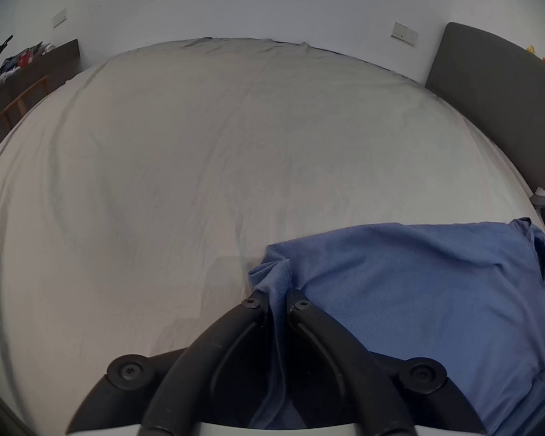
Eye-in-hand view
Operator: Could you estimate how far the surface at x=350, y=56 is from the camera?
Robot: 75 cm
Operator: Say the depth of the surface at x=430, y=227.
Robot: 15 cm
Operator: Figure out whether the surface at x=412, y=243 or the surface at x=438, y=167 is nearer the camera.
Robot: the surface at x=412, y=243
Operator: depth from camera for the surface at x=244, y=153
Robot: 17 cm
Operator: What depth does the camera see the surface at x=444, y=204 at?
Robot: 17 cm
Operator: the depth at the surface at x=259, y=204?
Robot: 14 cm
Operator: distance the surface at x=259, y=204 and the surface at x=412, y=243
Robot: 13 cm
